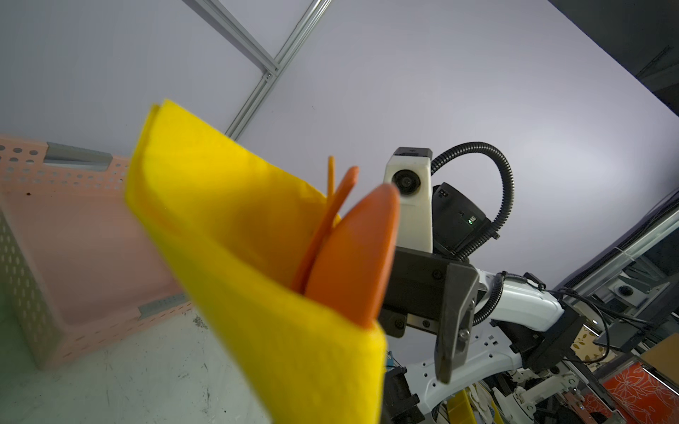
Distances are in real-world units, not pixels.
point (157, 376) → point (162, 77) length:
53 centimetres
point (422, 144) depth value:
69 centimetres
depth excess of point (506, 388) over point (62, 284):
77 centimetres
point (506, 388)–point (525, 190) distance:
97 centimetres
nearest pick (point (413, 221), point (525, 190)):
point (413, 221)
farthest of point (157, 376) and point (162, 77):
point (162, 77)
